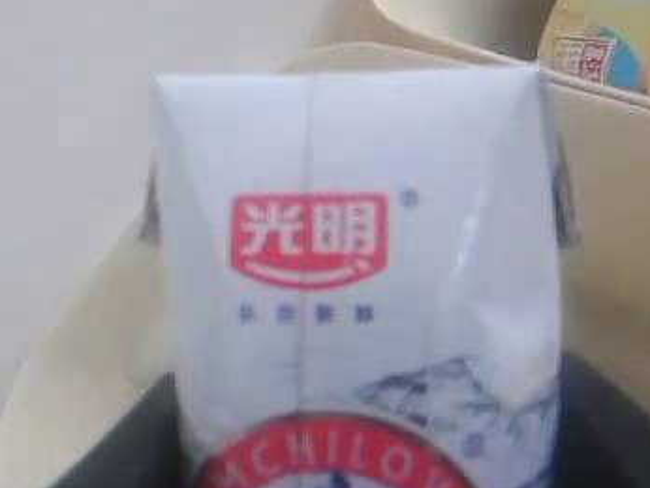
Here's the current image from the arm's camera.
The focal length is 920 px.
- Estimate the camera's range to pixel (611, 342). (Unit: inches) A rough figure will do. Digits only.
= 12
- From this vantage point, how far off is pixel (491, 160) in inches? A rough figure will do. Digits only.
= 4
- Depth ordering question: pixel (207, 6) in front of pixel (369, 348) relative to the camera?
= No
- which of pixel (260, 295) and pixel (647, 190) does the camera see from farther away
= pixel (647, 190)
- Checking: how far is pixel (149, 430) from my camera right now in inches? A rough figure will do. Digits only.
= 4
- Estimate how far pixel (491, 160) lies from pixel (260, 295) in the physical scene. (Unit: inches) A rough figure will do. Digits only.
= 1
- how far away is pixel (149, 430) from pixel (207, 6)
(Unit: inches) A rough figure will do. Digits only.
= 9
